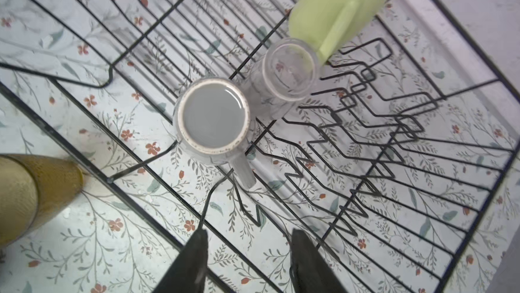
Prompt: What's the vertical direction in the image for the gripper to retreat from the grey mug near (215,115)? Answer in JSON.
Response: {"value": "down"}

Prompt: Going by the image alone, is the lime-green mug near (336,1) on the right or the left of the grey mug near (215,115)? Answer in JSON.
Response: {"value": "right"}

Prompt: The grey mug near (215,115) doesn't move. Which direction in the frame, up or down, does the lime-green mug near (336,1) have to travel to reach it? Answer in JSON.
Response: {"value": "down"}

